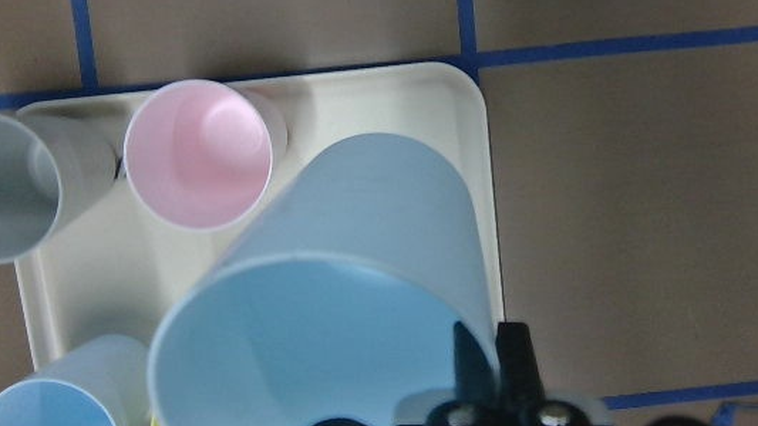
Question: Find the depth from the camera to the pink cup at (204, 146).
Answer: 42.5 cm

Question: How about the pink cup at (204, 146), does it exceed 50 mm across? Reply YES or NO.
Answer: YES

